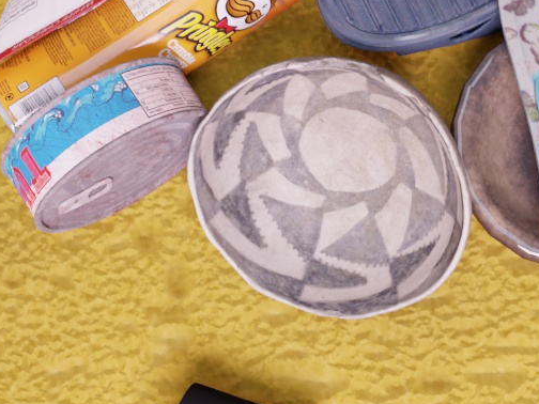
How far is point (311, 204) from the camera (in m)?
0.586
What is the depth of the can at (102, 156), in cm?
62.3
